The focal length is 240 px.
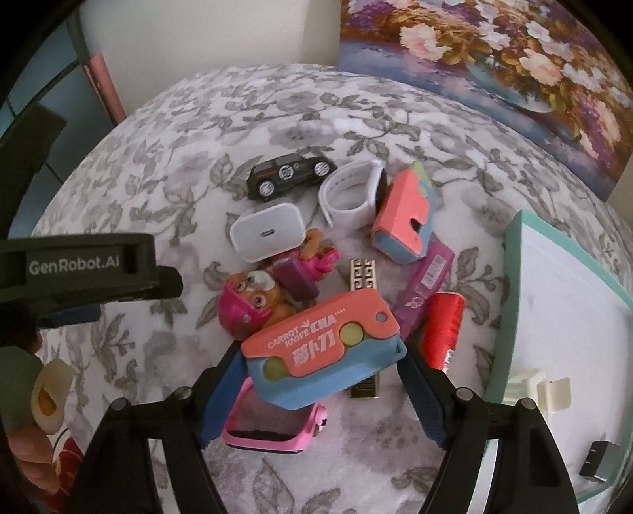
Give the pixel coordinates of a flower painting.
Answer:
[494,59]

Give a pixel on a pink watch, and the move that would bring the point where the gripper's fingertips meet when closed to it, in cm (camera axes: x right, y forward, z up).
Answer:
(273, 427), offset (-2.9, -0.9, -5.0)

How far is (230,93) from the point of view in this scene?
314 millimetres

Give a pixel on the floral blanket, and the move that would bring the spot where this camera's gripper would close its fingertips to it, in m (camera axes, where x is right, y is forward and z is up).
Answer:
(178,178), offset (-0.156, 0.087, 0.146)

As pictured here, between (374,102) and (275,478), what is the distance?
1.321 feet

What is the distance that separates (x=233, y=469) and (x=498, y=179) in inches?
13.44

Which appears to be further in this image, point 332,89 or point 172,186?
point 332,89

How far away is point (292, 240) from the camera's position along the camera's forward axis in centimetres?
13.9

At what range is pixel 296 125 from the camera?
0.23 meters

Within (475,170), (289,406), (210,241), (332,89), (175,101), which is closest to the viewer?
(289,406)

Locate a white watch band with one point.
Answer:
[352,198]

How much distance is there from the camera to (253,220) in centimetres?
13.0

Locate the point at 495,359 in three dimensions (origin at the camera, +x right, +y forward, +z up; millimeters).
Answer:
(114, 122, -53)

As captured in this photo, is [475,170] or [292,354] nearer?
[292,354]

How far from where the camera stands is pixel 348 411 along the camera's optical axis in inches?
4.86

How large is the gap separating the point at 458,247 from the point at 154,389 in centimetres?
24.7

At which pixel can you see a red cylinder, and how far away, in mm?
(442, 327), 119 mm

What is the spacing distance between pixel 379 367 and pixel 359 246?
9.2 centimetres

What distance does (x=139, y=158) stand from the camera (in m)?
0.25

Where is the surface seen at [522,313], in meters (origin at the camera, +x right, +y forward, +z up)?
(0.151, 0.135, -0.026)

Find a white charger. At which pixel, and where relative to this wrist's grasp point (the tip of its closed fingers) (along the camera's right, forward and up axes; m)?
(264, 233), offset (-0.033, 0.006, 0.062)

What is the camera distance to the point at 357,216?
6.16 inches

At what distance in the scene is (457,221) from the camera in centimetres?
17.3
